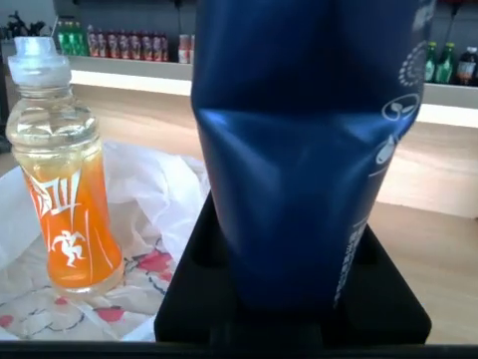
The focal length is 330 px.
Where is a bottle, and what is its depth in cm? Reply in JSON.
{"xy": [53, 124], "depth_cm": 25.3}
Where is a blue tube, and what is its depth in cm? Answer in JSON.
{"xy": [307, 91], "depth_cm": 4.4}
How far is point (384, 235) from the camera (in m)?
0.44
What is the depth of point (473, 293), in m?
0.36
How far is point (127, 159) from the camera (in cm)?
39.9
